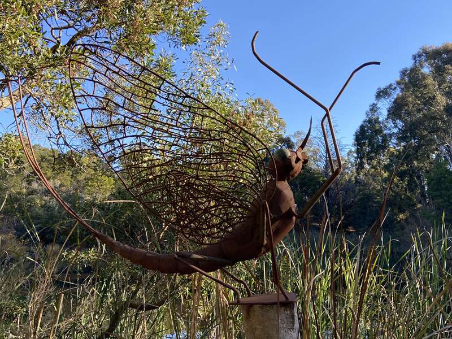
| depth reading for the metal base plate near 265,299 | 2.07 meters |
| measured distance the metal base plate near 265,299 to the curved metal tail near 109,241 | 0.72 meters |
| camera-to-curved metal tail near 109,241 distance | 2.19 meters |
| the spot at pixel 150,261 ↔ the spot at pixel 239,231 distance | 0.40 meters |
